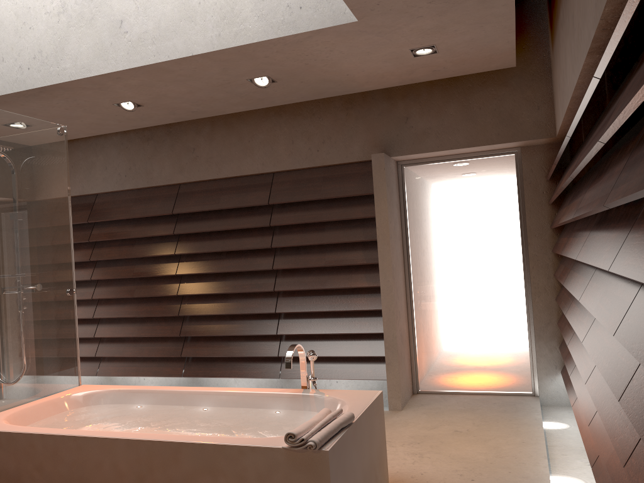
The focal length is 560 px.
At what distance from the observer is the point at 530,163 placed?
445cm

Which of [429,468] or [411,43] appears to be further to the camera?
[411,43]

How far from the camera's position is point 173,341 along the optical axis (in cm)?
526

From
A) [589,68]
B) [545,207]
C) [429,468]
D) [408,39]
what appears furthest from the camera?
[545,207]

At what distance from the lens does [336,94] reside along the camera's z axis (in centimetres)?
442

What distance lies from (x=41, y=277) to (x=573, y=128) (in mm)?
3044

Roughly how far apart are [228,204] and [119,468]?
2.87 m

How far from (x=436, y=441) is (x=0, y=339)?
2.67 m

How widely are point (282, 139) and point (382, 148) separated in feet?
2.95

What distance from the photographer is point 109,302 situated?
18.1ft

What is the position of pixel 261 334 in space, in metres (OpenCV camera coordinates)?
(-0.53, 0.81, 4.88)

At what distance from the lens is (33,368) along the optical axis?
3302 millimetres

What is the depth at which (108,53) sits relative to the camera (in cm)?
358

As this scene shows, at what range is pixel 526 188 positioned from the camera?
14.6ft

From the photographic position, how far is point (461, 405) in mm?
4324

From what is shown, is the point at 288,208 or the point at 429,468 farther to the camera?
the point at 288,208

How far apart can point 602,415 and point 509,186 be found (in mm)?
2754

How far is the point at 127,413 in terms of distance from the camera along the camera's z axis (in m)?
3.17

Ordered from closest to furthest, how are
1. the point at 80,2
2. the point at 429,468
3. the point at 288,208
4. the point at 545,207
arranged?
the point at 429,468 → the point at 80,2 → the point at 545,207 → the point at 288,208

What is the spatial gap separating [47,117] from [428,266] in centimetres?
337

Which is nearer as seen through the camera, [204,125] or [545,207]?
[545,207]

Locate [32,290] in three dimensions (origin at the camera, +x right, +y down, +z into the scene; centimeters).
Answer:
(-173, 29, 333)

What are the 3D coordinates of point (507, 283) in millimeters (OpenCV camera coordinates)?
(1513, 340, 4540)
